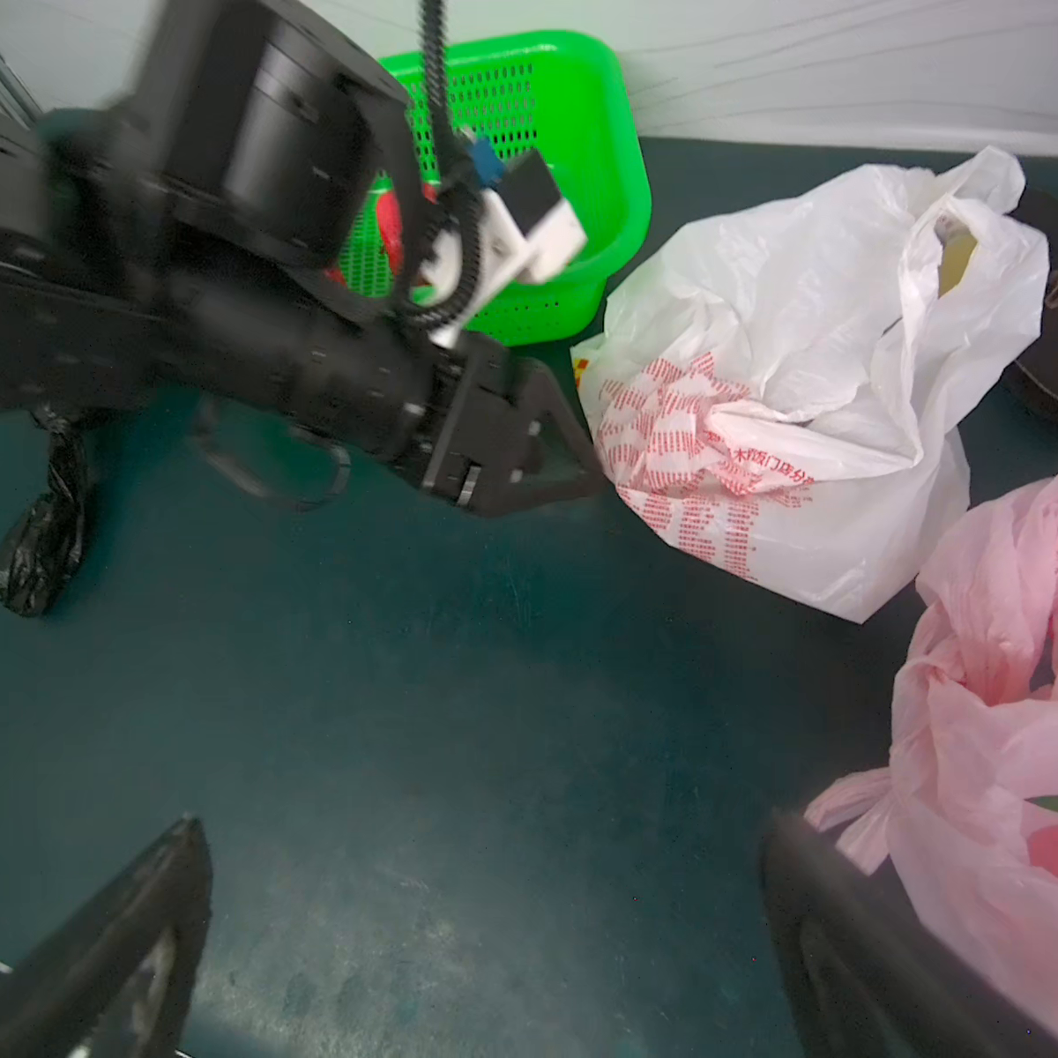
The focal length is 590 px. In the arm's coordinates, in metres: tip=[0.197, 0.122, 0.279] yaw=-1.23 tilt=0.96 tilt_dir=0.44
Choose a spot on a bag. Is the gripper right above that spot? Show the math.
Bag: pixel (786, 372)
Spot straight below the gripper: (540, 858)
Offset right in the image ≈ 0.163 m
Offset up in the image ≈ 0.245 m
Image right, in the arm's axes = (cos(yaw), sin(yaw)) = (cos(-1.23), sin(-1.23)) = (0.334, -0.942)
Image up, in the arm's axes = (-sin(yaw), cos(yaw)) = (0.942, 0.334)
Move = offset right × image right + offset up × image up = 0.163 × (0.334, -0.942) + 0.245 × (0.942, 0.334) = (0.285, -0.072) m
Goal = tip + move = (0.197, 0.122) + (0.285, -0.072) = (0.482, 0.050) m
Length of the move = √(0.285² + (-0.072)²) = 0.294 m
Lined up (within 0.02 m)? 0.294 ≥ 0.02, so no
